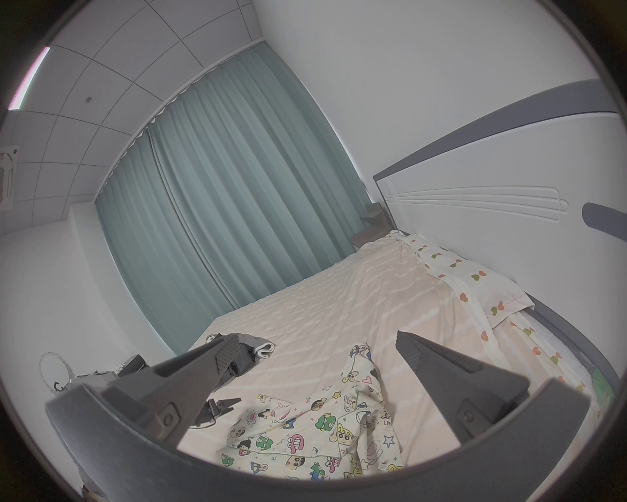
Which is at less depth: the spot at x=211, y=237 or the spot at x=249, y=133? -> The spot at x=249, y=133
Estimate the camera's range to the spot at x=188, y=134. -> ~1.29 m
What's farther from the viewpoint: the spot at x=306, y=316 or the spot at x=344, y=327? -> The spot at x=306, y=316
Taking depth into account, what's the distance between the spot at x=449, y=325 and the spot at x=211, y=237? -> ~1.84 m
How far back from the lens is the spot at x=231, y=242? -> ~1.56 m
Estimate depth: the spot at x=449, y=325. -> ~0.30 m
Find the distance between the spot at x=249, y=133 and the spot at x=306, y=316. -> ~1.62 m
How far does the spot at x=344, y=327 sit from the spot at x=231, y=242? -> ~1.39 m
